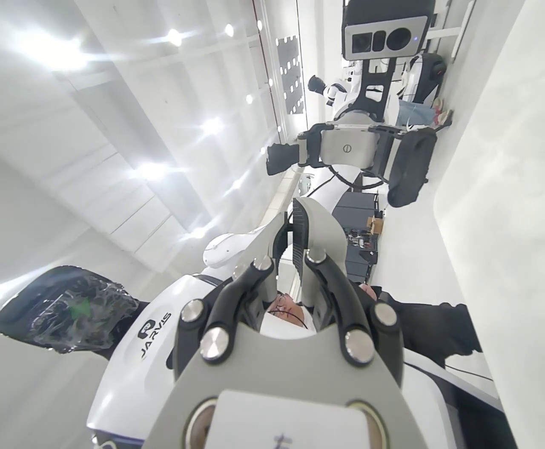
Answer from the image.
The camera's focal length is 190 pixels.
1. At what distance from the camera does the spot at pixel x=114, y=224 appear? No need to be exact.
About 10 ft
2. Which lies at a shorter distance from the camera: the spot at pixel x=495, y=119 or the spot at pixel x=368, y=236?
The spot at pixel x=495, y=119
3. Check: the spot at pixel x=421, y=21 nearer than 0.33 ft to camera?
No
4. How much distance separates the camera from the spot at pixel x=87, y=177? No need to be exact.
About 9 ft
